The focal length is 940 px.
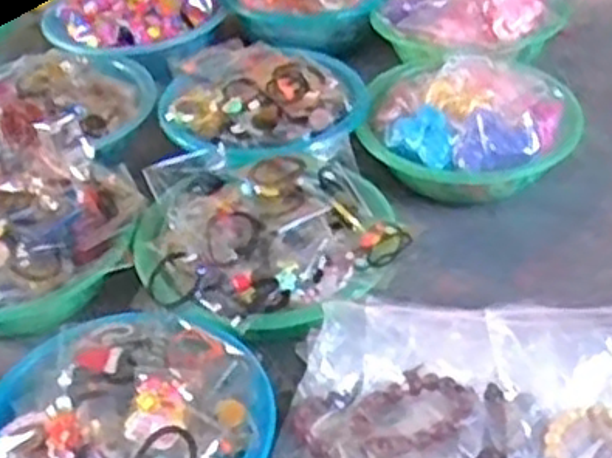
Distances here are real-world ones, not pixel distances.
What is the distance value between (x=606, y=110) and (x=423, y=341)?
1.770 feet

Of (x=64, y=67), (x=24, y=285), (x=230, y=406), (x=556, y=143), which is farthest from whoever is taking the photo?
(x=64, y=67)

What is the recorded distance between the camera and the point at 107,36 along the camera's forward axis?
1209mm

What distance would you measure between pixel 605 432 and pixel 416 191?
14.98 inches

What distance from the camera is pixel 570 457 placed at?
68.3 cm

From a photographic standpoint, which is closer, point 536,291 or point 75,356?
point 75,356

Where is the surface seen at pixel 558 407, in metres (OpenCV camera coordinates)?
(0.195, 0.138, 0.714)

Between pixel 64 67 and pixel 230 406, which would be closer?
pixel 230 406

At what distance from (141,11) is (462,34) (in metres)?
0.41

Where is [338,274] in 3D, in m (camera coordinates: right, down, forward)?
(0.029, 0.041, 0.843)

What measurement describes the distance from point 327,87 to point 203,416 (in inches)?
18.73

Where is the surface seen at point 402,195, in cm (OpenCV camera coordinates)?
(10.2, -3.5, 100.1)

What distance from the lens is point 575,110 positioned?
1017 millimetres

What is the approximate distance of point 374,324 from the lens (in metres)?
0.78

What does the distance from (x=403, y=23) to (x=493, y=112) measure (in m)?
0.23

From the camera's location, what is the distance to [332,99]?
102.6 cm

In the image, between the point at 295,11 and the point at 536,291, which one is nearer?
the point at 536,291

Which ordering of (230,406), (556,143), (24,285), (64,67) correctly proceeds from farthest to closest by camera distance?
1. (64,67)
2. (556,143)
3. (24,285)
4. (230,406)

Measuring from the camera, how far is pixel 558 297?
89.5 centimetres

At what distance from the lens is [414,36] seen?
113.9cm

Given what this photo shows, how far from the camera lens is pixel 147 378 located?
0.73 m

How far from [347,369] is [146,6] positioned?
652 millimetres

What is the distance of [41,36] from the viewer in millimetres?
1233
